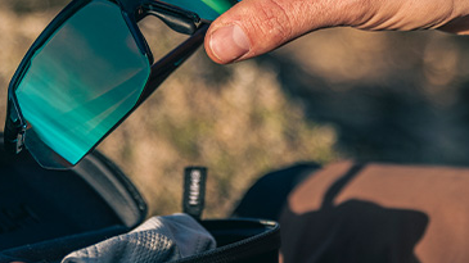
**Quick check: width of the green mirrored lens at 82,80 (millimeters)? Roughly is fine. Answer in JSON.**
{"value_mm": 74}

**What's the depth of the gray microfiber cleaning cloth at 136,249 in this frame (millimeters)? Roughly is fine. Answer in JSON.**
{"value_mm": 429}

